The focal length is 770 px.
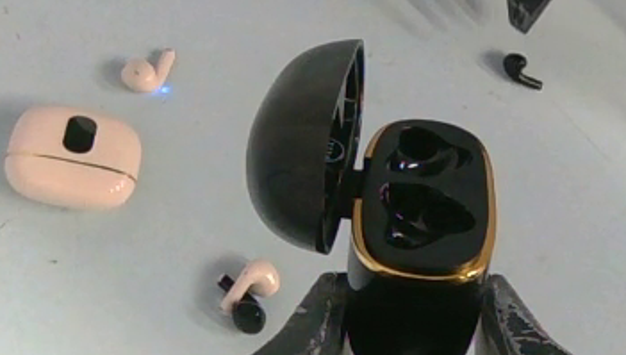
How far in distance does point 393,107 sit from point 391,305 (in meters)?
0.327

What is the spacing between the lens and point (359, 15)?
1.514ft

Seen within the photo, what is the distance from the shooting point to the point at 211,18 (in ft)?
1.403

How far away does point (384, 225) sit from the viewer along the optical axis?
12.3 centimetres

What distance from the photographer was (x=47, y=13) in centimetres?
40.0

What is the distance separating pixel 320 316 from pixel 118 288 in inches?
9.85

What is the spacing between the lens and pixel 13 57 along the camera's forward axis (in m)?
0.385

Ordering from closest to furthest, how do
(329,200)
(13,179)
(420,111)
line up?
1. (329,200)
2. (13,179)
3. (420,111)

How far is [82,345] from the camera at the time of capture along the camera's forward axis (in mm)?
342

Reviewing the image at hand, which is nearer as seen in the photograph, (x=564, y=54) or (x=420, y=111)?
(x=420, y=111)

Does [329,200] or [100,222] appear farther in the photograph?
[100,222]

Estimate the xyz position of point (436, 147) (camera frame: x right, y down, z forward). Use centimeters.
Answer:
(2.2, -0.5, 13.2)

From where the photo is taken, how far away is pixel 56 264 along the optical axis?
35.2 centimetres

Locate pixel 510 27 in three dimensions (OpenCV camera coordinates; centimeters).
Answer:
(13.2, -10.0, 50.0)

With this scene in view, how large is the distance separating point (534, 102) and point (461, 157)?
371 millimetres

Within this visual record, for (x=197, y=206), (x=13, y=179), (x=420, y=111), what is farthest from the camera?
(x=420, y=111)

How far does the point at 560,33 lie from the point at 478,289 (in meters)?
0.434

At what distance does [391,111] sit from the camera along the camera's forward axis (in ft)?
1.447

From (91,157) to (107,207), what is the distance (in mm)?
24

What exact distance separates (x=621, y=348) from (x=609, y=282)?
40 mm

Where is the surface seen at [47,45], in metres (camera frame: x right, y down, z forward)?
(-0.125, -0.063, 0.393)

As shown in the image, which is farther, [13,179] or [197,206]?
[197,206]

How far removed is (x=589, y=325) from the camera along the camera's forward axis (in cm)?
42.5
